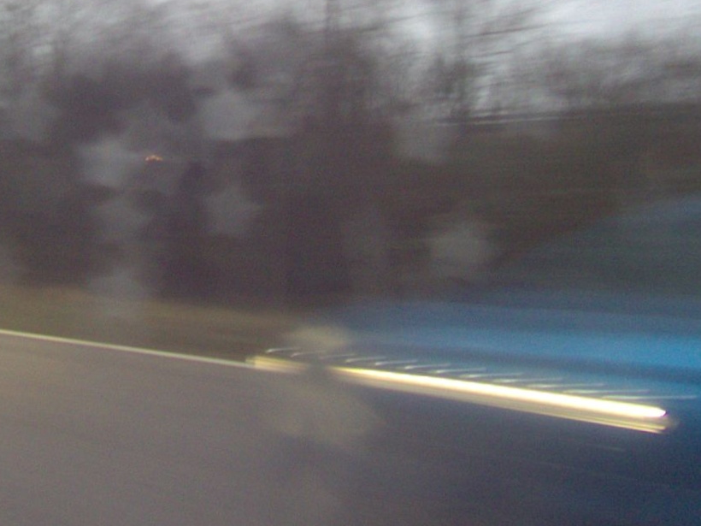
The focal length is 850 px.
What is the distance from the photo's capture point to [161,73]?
17233 mm

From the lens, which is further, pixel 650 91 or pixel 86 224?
pixel 86 224

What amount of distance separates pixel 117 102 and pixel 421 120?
5.90 meters

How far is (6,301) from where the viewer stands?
11750 millimetres

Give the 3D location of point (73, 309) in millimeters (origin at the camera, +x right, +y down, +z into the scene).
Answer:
(-3746, 640, 11242)

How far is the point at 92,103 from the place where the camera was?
15.9 m

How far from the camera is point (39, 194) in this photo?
55.2 feet

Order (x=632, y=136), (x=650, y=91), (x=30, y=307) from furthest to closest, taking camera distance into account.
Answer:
(x=632, y=136) > (x=650, y=91) > (x=30, y=307)

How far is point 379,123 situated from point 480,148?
1.52 metres

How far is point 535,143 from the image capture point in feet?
39.5

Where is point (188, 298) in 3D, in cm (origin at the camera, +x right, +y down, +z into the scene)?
(-271, 59, 1417)

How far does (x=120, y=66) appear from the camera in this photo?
1645 centimetres

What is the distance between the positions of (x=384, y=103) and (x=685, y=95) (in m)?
3.80

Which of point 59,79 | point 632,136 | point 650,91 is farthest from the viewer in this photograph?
point 59,79

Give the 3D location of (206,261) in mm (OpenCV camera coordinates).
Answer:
(-2373, -6, 13986)

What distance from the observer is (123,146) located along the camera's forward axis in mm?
15556

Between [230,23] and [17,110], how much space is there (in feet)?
15.5

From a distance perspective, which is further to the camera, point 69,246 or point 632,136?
point 69,246

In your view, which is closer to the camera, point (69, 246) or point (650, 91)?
point (650, 91)

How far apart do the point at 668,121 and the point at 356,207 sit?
4.33 metres

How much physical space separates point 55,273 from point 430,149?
7.41 metres

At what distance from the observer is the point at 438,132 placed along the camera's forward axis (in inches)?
515

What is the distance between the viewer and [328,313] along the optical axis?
41.8 ft
